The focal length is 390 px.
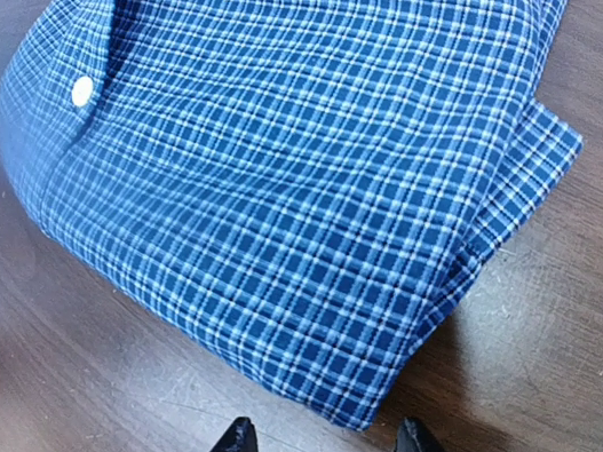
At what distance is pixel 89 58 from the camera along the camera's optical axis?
0.443ft

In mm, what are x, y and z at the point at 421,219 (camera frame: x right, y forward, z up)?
(29, 91, 2)

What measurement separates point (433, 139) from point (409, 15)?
4.4cm

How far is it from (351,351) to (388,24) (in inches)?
3.86

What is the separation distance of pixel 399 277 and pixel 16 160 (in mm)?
175

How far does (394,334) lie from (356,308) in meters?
0.011

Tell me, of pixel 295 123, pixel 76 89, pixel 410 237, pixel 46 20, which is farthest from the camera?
pixel 46 20

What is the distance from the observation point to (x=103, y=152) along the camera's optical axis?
0.129 meters

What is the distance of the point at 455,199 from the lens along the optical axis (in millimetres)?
90

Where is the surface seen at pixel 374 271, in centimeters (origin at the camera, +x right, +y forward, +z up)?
(1.7, 9.1, -1.1)

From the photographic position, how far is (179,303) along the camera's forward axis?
10.2cm

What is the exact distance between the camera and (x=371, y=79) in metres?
0.111

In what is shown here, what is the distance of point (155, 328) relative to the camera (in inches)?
5.88

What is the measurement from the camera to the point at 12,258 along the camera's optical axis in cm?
19.8

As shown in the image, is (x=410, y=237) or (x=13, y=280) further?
(x=13, y=280)

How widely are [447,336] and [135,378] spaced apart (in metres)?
0.127

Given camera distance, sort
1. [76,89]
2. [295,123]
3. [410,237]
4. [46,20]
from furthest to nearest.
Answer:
1. [46,20]
2. [76,89]
3. [295,123]
4. [410,237]

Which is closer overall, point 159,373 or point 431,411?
point 431,411

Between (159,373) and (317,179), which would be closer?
(317,179)

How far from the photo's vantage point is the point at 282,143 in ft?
0.378

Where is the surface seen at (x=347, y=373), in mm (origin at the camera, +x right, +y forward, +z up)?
(11, 86, -35)

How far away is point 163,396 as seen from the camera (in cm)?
14.3

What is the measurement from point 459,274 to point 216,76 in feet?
0.337
